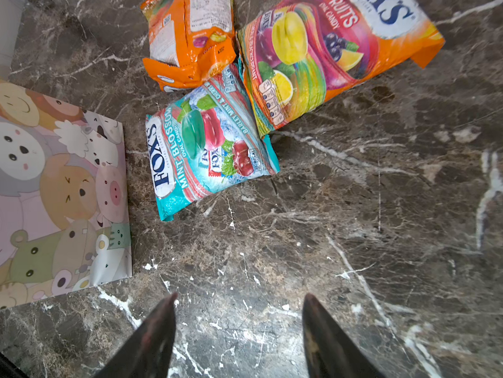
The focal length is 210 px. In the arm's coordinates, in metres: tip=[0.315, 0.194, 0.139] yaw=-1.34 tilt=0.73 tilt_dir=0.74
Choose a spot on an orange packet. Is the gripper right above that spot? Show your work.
Orange packet: pixel (191, 29)
Spot straight below the gripper: (286, 260)
Offset right in the picture ≈ -0.088 m
Offset up in the picture ≈ 0.233 m
Picture right, in the arm's axes = (cos(yaw), sin(yaw)) = (cos(-1.34), sin(-1.34)) = (0.229, -0.973)
Picture up, in the arm's axes = (-sin(yaw), cos(yaw)) = (0.973, 0.229)
Move = offset right · picture right + offset up · picture up = -0.088 · (0.229, -0.973) + 0.233 · (0.973, 0.229) = (0.207, 0.139) m
New position = tip + move = (0.315, 0.194) + (0.207, 0.139) = (0.522, 0.333) m
Length of the move = √(0.207² + 0.139²) = 0.249 m
Lined up (within 0.02 m)? 0.249 ≥ 0.02, so no
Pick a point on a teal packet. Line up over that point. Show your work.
Teal packet: pixel (208, 151)
Spot straight below the gripper: (286, 260)
Offset right in the picture ≈ -0.068 m
Offset up in the picture ≈ 0.101 m
Picture right, in the arm's axes = (cos(yaw), sin(yaw)) = (cos(-1.34), sin(-1.34)) = (0.229, -0.973)
Picture up, in the arm's axes = (-sin(yaw), cos(yaw)) = (0.973, 0.229)
Move = offset right · picture right + offset up · picture up = -0.068 · (0.229, -0.973) + 0.101 · (0.973, 0.229) = (0.083, 0.089) m
New position = tip + move = (0.315, 0.194) + (0.083, 0.089) = (0.398, 0.283) m
Length of the move = √(0.083² + 0.089²) = 0.122 m
Lined up before the move (within 0.02 m)? 0.122 ≥ 0.02, so no
